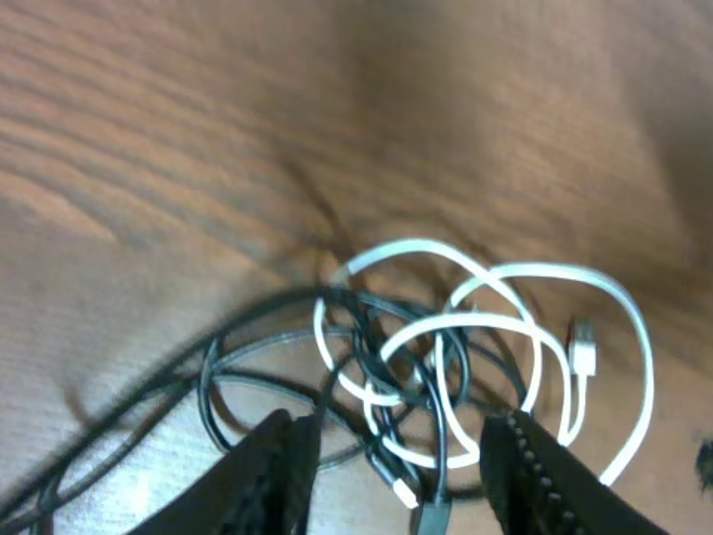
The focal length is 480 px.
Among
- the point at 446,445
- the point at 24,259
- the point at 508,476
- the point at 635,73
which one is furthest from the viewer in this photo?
the point at 635,73

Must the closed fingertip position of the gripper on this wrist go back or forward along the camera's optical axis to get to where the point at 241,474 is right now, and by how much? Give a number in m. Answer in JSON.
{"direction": "back", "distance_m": 0.027}

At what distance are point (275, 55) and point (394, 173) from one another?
74 millimetres

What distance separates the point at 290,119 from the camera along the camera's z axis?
22.1 centimetres

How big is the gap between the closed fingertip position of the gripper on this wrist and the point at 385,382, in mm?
129

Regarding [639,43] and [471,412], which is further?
[639,43]

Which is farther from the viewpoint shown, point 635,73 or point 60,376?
point 635,73

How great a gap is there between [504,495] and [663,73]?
0.892 feet

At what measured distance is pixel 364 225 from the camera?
22.6 centimetres

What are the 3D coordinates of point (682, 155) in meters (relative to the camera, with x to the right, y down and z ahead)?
(0.187, -0.064, 0.259)

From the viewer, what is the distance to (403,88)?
0.755 feet

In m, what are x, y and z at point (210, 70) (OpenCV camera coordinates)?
(-0.063, -0.085, 0.215)

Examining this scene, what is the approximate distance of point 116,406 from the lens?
206mm

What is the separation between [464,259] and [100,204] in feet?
0.53

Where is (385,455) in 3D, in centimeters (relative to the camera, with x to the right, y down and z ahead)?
(1.4, 8.8, 22.5)

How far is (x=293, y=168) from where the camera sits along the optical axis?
0.722 ft

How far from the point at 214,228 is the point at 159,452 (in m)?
0.10

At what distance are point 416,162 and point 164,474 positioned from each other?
0.580ft

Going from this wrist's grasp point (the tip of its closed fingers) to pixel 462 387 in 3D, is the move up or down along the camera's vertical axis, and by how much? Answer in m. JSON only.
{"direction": "down", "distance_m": 0.024}

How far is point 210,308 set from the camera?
213mm

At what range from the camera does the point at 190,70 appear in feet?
0.70

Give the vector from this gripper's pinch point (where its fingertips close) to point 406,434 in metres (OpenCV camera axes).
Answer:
(0.016, 0.046, 0.133)

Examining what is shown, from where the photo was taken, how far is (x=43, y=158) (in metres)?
0.20

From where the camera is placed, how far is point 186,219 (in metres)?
0.21

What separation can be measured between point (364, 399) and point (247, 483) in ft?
0.52

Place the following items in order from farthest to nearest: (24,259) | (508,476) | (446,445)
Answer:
(446,445)
(24,259)
(508,476)

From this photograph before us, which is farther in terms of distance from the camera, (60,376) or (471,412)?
(471,412)
